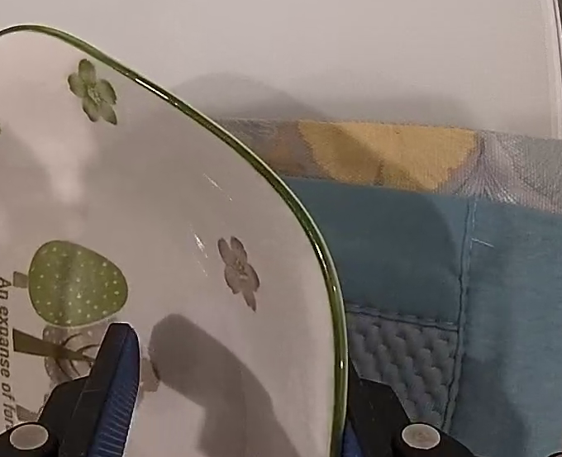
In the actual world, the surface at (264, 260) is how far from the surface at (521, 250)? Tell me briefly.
They're about 7.1 cm apart.
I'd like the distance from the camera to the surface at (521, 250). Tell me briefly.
That's 12.5 cm.
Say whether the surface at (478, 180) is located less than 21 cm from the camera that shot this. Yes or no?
yes
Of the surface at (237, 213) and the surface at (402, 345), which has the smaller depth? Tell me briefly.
I'd say the surface at (237, 213).
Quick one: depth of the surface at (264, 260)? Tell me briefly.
Roughly 10.4 cm.
